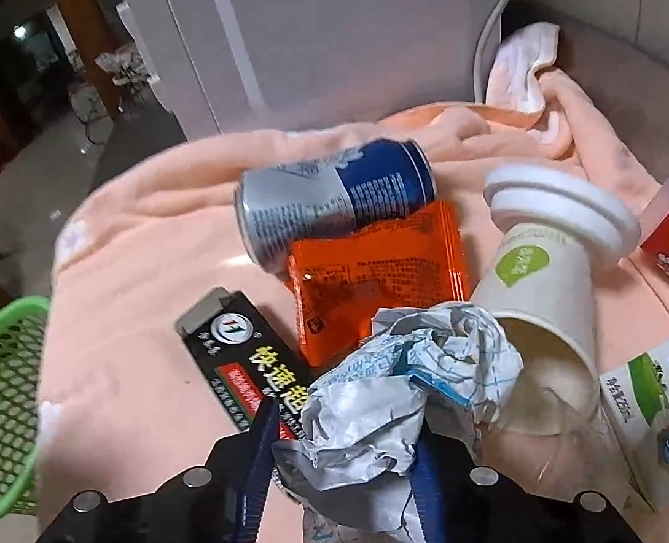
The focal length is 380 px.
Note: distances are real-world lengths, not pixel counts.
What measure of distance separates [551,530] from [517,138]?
27.4 centimetres

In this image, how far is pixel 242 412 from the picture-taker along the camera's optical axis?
0.527 ft

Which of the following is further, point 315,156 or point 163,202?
point 163,202

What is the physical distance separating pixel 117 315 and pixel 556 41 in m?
0.423

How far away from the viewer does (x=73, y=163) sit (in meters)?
2.524

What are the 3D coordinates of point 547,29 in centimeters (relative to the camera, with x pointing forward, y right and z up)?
(24.8, 18.8, 22.5)

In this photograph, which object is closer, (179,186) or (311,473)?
(311,473)

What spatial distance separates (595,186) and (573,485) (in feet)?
0.445

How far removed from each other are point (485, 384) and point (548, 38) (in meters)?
0.320

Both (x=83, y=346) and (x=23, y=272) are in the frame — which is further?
(x=23, y=272)

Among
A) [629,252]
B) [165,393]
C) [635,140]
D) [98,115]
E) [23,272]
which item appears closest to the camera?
[629,252]

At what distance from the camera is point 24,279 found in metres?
1.627

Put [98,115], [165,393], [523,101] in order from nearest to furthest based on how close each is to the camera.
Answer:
[165,393], [523,101], [98,115]

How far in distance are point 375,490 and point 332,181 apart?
0.156m

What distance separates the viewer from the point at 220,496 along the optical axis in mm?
68

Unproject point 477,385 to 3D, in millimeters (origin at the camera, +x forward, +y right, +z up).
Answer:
(102, 42, -33)

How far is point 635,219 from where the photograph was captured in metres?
0.134

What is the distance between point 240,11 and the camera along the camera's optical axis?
0.213 metres

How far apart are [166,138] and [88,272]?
236mm

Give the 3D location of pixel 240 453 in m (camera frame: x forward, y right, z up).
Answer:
(0.084, -0.024, -0.045)

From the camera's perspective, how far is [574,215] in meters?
0.143

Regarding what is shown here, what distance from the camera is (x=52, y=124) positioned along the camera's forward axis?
3756mm

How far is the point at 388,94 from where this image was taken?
0.970 feet
